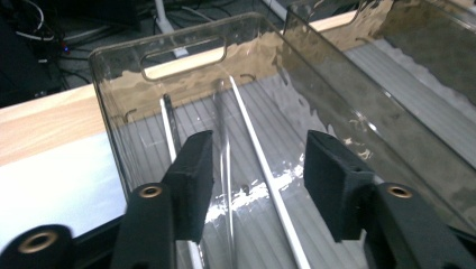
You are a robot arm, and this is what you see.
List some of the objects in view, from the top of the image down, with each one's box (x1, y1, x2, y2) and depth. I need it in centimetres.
clear plastic tray: [284, 0, 476, 234]; 30.6 cm
clear plastic tray: [90, 13, 366, 269]; 24.6 cm
white plastic rod: [229, 76, 310, 269]; 19.0 cm
white plastic rod: [159, 99, 203, 269]; 17.8 cm

